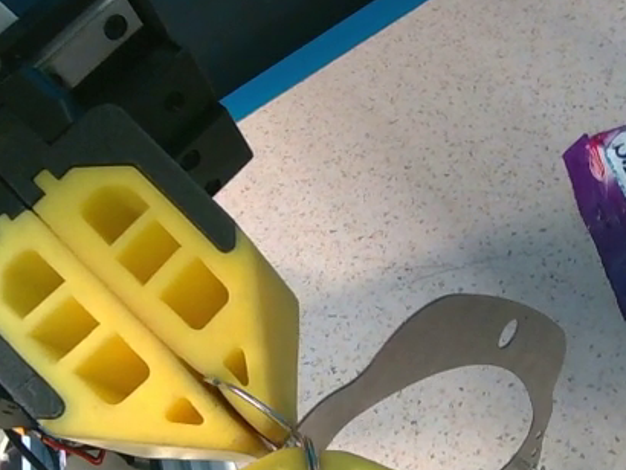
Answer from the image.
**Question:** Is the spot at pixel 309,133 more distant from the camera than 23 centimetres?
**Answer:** yep

